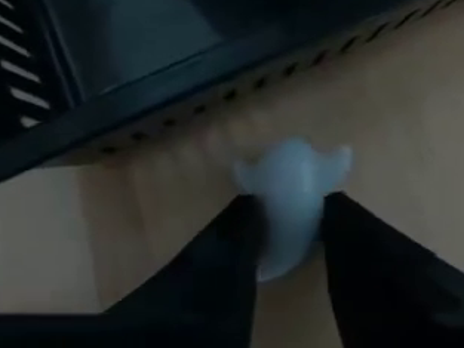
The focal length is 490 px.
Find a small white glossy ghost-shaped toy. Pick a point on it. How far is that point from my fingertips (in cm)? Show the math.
Where the fingertips would meet: at (288, 213), depth ≈ 10.9 cm
Small white glossy ghost-shaped toy: at (297, 174), depth ≈ 9.9 cm
Forward = object depth − fingertip depth = 9.9 − 10.9 = -1.0 cm
Right of the fingertips ≈ 0.1 cm
Down from the fingertips ≈ -1.0 cm
Distance = √(forward² + right² + down²) = √((-1.0)² + 0.1² + (-1.0)²) = 1.4 cm
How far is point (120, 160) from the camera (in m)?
0.111
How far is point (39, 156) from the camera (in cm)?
6.5
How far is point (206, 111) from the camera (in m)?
0.112
